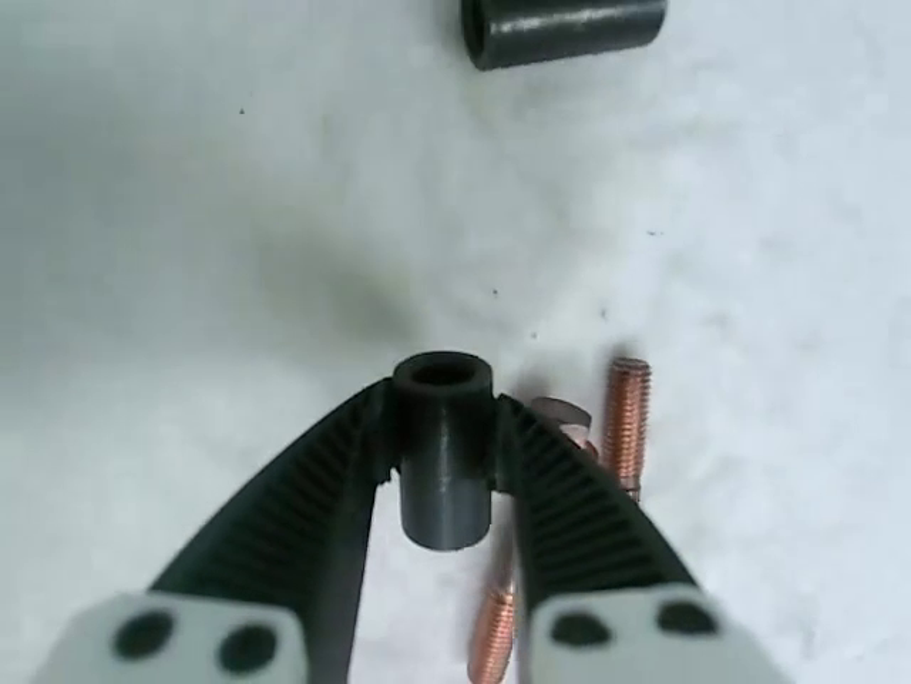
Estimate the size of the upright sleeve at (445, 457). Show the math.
True size ≈ 4.2 cm
Edge pixels: (443, 351), (447, 550)
Size in the image = sqrt((447 - 443)^2 + (550 - 351)^2) = 199 px
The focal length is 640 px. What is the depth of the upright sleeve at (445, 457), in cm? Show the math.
Distance from the camera = focal length * true size / size in the image = 640 * 4.2 / 199 = 13.5 cm
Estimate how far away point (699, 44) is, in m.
0.153
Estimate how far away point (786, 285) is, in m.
0.174
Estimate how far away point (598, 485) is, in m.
0.104
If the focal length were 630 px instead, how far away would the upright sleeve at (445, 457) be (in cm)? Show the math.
Distance from the camera = focal length * true size / size in the image = 630 * 4.2 / 199 = 13.3 cm
